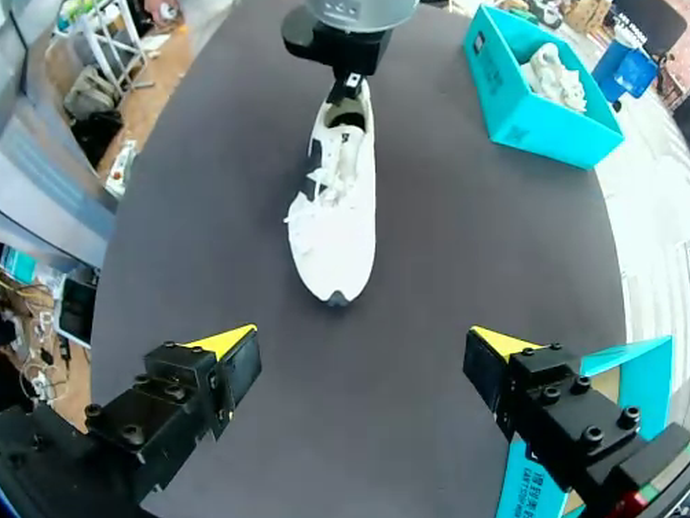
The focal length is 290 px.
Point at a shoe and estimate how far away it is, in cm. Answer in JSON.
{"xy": [331, 217], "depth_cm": 32.2}
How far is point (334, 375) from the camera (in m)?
0.321
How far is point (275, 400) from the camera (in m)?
0.298
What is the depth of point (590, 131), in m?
0.414
